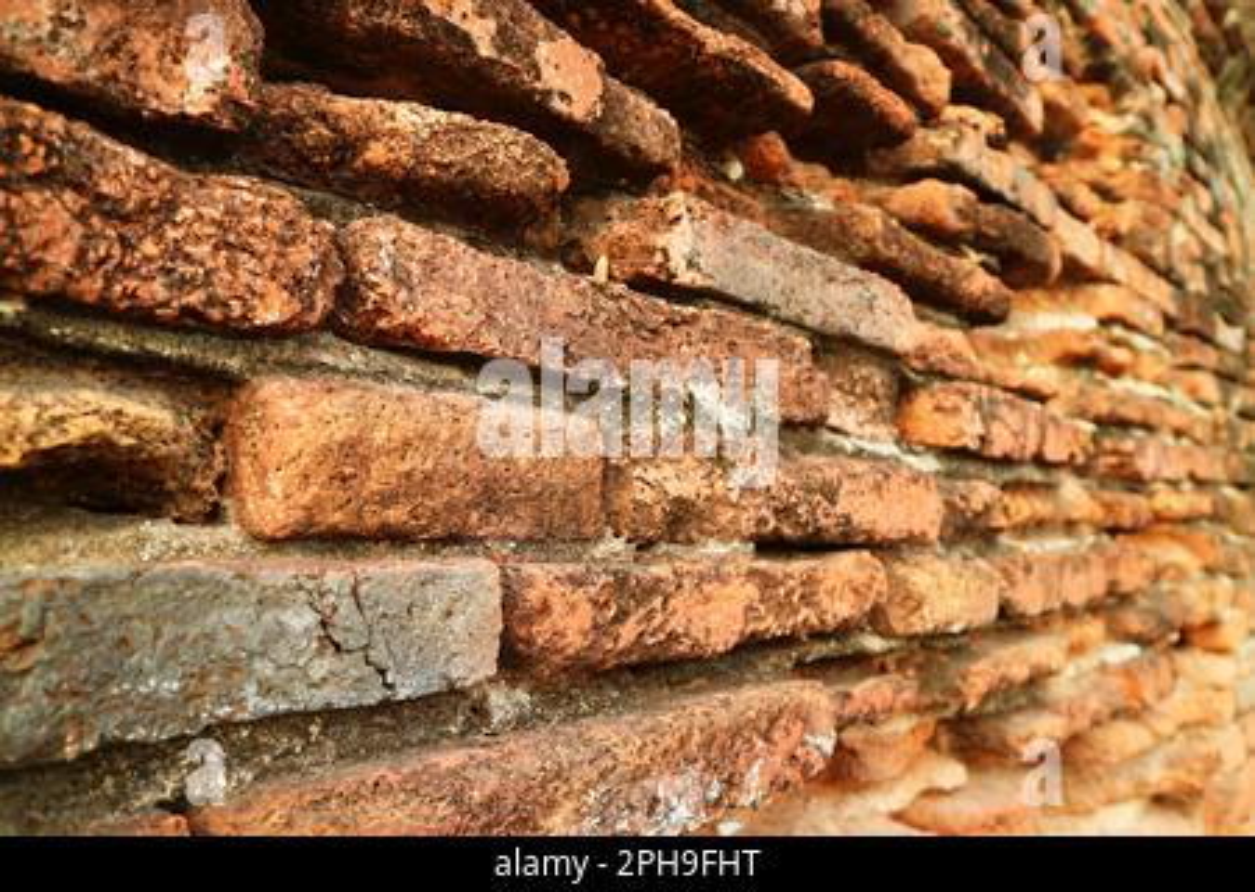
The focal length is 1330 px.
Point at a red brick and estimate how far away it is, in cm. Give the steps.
Location: (564, 773)
Opposite edges: (191, 823), (832, 740)
Apparent size = sqrt((832 - 191)^2 + (823 - 740)^2) = 646 px
True size ≈ 20.0 cm
Distance = focal length * true size / apparent size = 1330 * 20.0 / 646 = 41.2 cm
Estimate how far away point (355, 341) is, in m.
0.39
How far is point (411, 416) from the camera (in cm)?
38.7
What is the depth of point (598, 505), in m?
0.44
